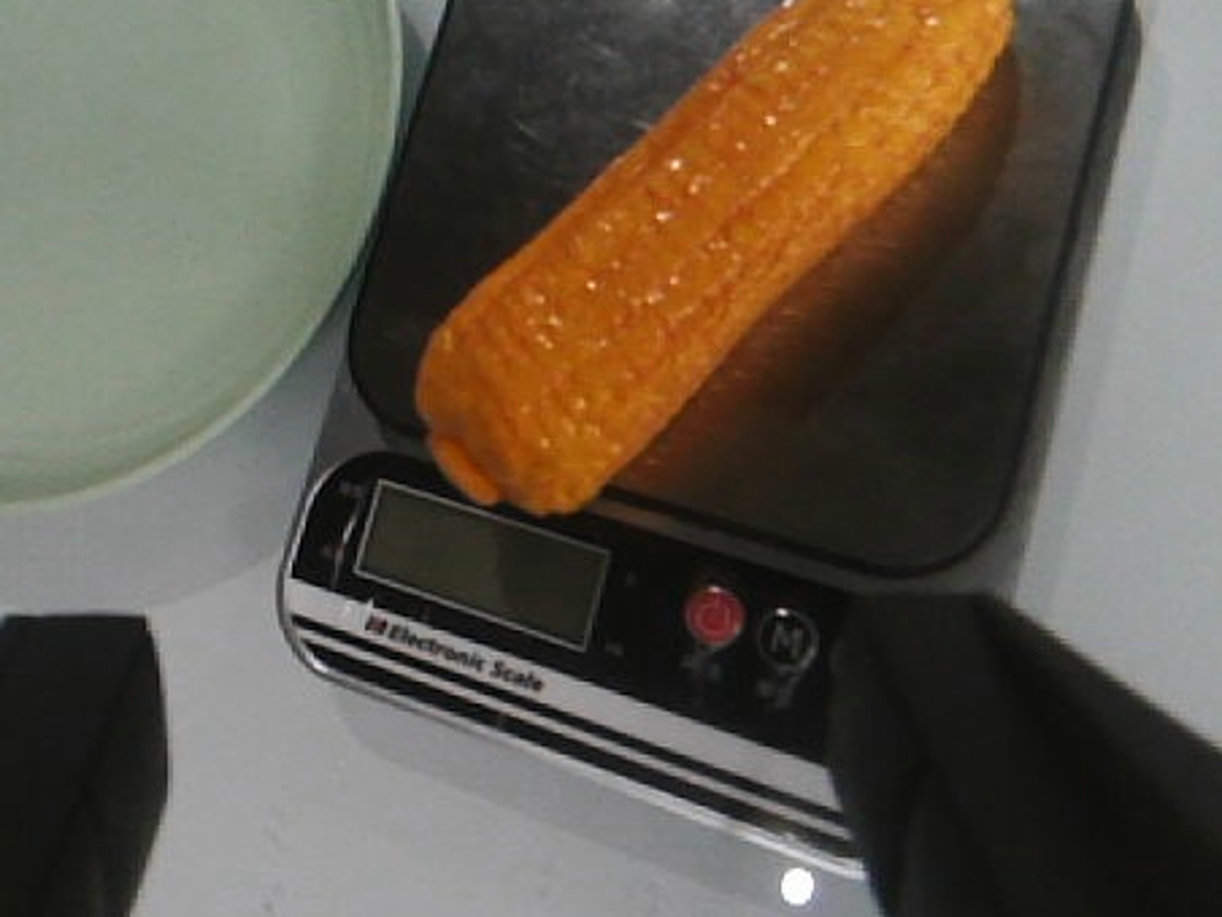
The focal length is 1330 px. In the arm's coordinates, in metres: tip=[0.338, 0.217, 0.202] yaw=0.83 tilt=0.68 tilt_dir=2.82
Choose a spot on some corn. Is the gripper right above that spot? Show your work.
Corn: pixel (569, 358)
Where the gripper would land: (756, 688)
Gap right in the image ~ -0.021 m
Gap up in the image ~ 0.058 m
Image right, in the arm's axes = (cos(yaw), sin(yaw)) = (cos(0.83), sin(0.83)) = (0.675, 0.738)
Image up, in the arm's axes = (-sin(yaw), cos(yaw)) = (-0.738, 0.675)
Move = gap right * image right + gap up * image up = -0.021 * (0.675, 0.738) + 0.058 * (-0.738, 0.675) = (-0.057, 0.024) m
Target = tip + move = (0.338, 0.217) + (-0.057, 0.024) = (0.281, 0.241) m
Length of the move = sqrt((-0.057)**2 + 0.024**2) = 0.062 m
Lined up (within 0.02 m)? 0.062 >= 0.02, so no
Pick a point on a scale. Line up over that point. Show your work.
Scale: pixel (642, 639)
Where the gripper would land: (756, 688)
Gap right in the image ~ -0.023 m
Gap up in the image ~ 0.010 m
Image right, in the arm's axes = (cos(yaw), sin(yaw)) = (cos(0.83), sin(0.83)) = (0.675, 0.738)
Image up, in the arm's axes = (-sin(yaw), cos(yaw)) = (-0.738, 0.675)
Move = gap right * image right + gap up * image up = -0.023 * (0.675, 0.738) + 0.010 * (-0.738, 0.675) = (-0.023, -0.010) m
Target = tip + move = (0.338, 0.217) + (-0.023, -0.010) = (0.315, 0.207) m
Length of the move = sqrt((-0.023)**2 + (-0.010)**2) = 0.025 m
Already lined up (within 0.02 m)? 0.025 >= 0.02, so no
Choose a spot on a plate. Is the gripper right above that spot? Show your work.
Plate: pixel (63, 112)
Where the gripper would land: (756, 688)
Gap right in the image ~ -0.174 m
Gap up in the image ~ 0.155 m
Image right, in the arm's axes = (cos(yaw), sin(yaw)) = (cos(0.83), sin(0.83)) = (0.675, 0.738)
Image up, in the arm's axes = (-sin(yaw), cos(yaw)) = (-0.738, 0.675)
Move = gap right * image right + gap up * image up = -0.174 * (0.675, 0.738) + 0.155 * (-0.738, 0.675) = (-0.232, -0.024) m
Target = tip + move = (0.338, 0.217) + (-0.232, -0.024) = (0.106, 0.193) m
Length of the move = sqrt((-0.232)**2 + (-0.024)**2) = 0.233 m
Lined up (within 0.02 m)? 0.233 >= 0.02, so no
